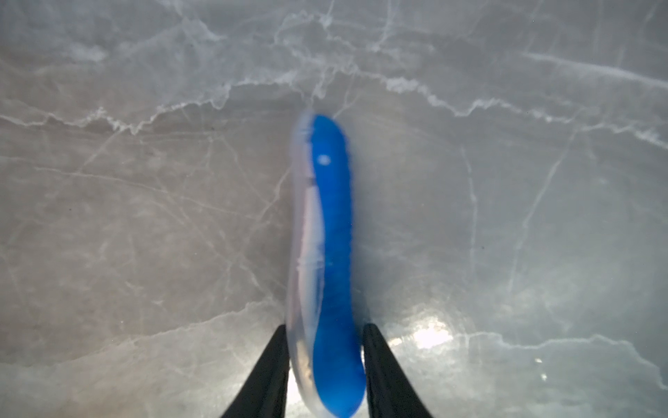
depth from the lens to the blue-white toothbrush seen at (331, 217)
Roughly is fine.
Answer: 8 centimeters
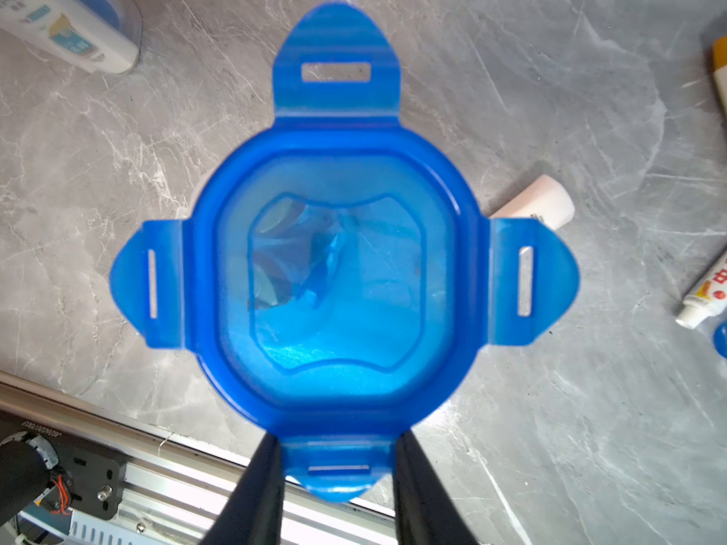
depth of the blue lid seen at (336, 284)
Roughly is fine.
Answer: 8 centimeters
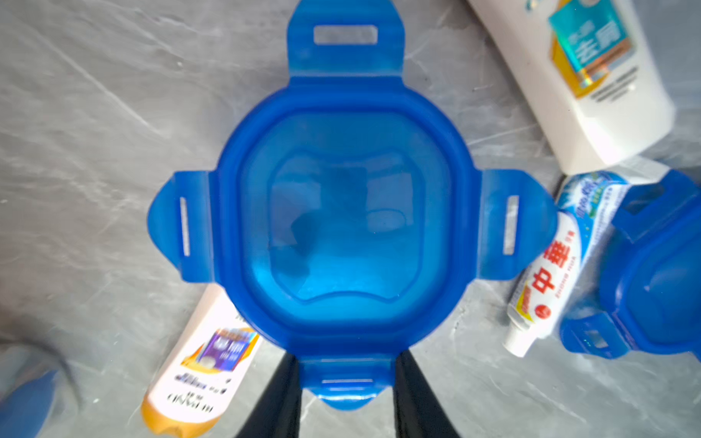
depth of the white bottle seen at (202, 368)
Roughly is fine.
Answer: 13 centimeters
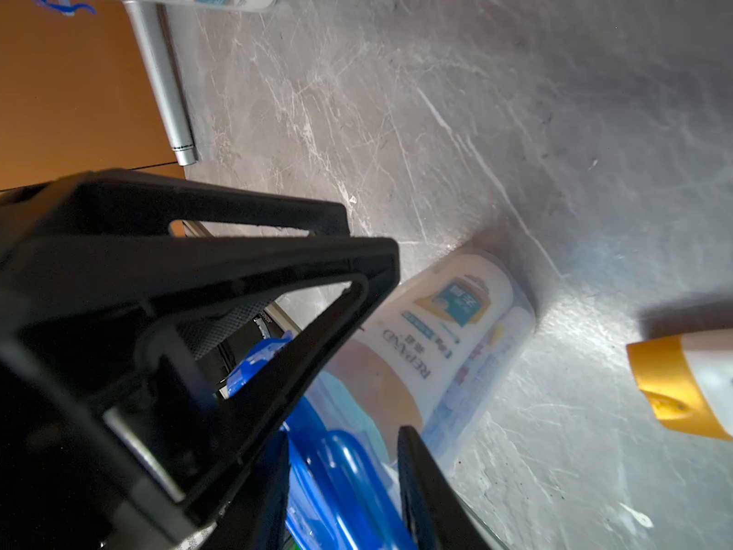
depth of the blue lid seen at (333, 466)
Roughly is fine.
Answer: 9 centimeters
